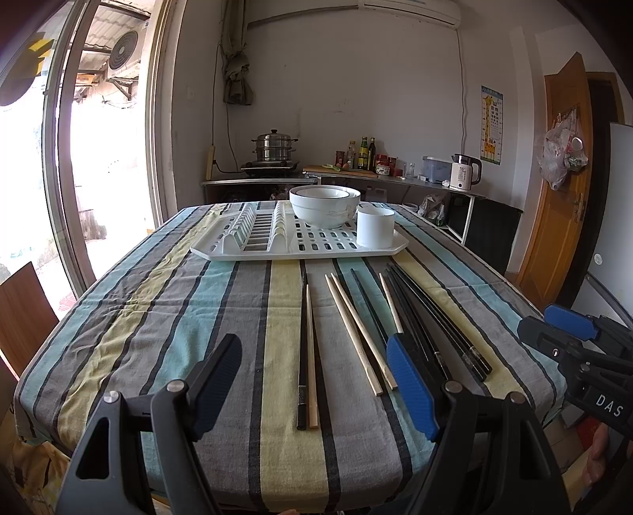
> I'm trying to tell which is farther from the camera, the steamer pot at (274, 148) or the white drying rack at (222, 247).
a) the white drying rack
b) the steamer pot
b
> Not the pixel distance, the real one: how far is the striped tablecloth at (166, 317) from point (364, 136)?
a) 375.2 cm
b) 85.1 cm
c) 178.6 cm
c
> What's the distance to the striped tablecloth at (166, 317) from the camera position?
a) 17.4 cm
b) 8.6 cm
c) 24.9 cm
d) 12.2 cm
c
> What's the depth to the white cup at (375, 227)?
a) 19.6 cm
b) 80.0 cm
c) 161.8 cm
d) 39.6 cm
d
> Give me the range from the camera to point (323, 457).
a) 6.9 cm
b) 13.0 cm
b
